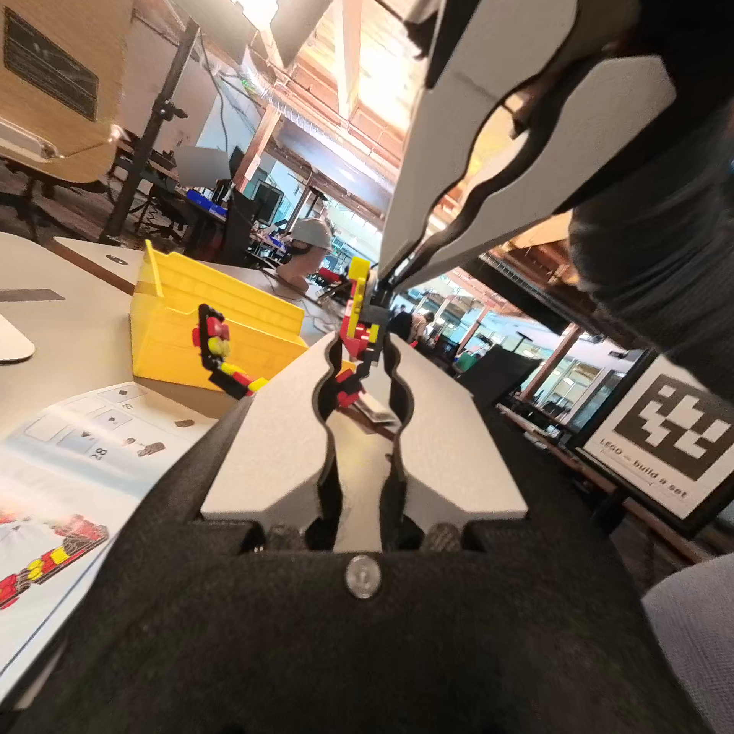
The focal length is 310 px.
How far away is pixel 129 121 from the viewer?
4.828m

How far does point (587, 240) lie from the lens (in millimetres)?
237

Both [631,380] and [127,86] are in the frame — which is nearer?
[631,380]

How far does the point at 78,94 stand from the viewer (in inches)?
11.01

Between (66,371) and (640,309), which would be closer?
(640,309)

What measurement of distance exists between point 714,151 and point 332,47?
603.1 cm

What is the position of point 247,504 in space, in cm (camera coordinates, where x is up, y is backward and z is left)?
(-2.9, -6.5, 2.5)

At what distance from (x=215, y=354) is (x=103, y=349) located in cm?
31.4

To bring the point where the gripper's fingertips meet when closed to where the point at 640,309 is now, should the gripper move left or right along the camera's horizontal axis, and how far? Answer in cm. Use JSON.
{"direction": "right", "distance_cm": 22.3}

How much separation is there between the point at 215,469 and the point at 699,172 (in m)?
0.290

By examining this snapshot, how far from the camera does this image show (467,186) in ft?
16.114

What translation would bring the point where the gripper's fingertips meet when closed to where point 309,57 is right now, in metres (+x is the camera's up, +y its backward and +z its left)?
(4.812, -4.645, 0.902)

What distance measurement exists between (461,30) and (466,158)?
1.18 inches

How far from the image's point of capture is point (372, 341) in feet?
0.433

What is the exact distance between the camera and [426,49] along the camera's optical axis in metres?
0.110

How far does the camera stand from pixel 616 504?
0.653 m

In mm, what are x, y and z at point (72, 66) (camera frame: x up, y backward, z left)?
(264, -270, 258)

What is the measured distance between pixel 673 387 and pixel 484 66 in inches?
31.24

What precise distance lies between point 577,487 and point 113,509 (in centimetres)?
287.1

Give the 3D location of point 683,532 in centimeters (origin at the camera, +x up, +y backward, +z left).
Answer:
(-29.3, -54.6, -56.2)

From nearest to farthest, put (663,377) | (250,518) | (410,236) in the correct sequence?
1. (250,518)
2. (410,236)
3. (663,377)

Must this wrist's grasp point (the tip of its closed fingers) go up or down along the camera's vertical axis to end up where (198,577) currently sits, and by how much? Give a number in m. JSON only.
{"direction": "down", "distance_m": 0.051}

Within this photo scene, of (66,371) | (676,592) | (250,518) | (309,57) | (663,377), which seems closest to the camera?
(250,518)

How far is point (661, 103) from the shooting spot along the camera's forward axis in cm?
9.2

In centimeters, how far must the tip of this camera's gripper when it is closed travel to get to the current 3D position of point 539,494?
10.2

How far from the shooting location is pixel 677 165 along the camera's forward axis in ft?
0.586

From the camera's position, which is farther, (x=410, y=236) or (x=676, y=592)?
(x=676, y=592)
